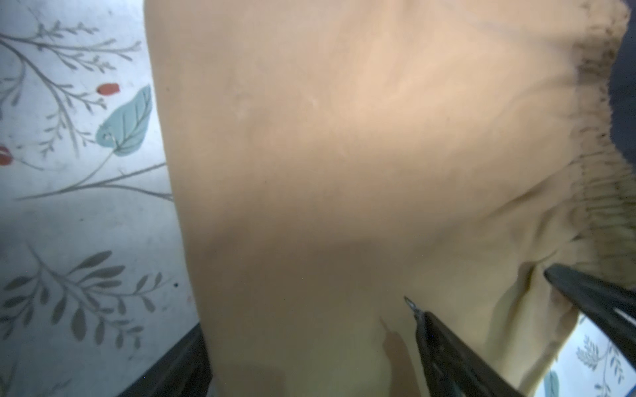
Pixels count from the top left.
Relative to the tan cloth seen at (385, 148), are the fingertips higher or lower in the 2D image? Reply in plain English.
The fingertips are lower in the 2D image.
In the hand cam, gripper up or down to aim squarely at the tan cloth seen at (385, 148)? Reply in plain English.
Per the wrist feed, pointing the jaws at the tan cloth needs a move up.
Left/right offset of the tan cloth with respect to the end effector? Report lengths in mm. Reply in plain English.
I need to move sideways to line up with the tan cloth, and the move is 35 mm right.
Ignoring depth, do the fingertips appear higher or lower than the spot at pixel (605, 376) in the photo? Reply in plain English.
The fingertips are higher in the photo.
